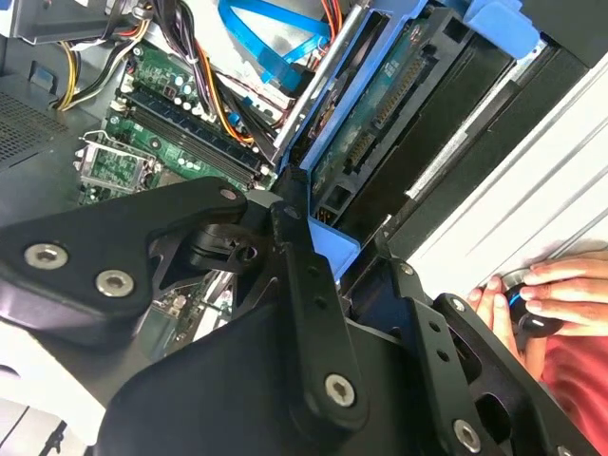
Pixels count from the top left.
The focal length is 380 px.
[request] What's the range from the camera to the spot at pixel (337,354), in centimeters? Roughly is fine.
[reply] About 7 cm
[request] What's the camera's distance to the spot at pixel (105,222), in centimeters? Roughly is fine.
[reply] About 8 cm
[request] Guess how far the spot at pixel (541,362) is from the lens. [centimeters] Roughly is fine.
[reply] About 46 cm
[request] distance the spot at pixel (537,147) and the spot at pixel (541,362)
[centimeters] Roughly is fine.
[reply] About 28 cm
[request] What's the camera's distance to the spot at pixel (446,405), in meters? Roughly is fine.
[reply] About 0.07 m
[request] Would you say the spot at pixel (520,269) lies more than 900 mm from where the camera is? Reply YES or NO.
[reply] NO
